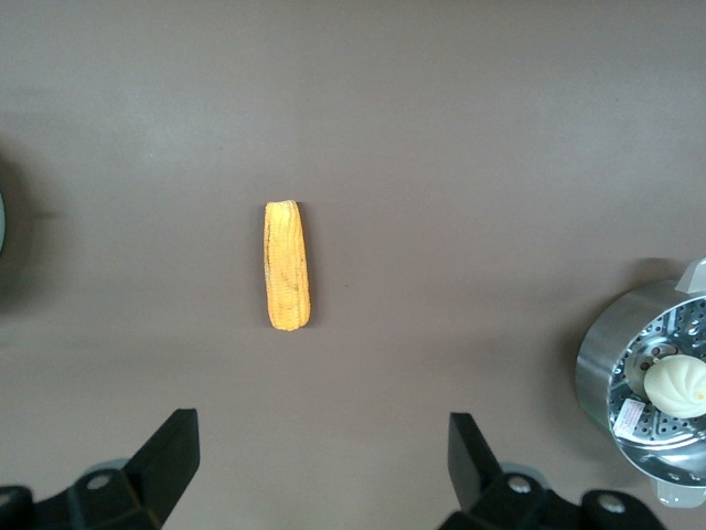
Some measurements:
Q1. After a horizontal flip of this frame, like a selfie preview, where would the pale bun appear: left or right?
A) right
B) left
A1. B

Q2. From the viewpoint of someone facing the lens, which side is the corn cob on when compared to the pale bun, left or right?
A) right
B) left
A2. A

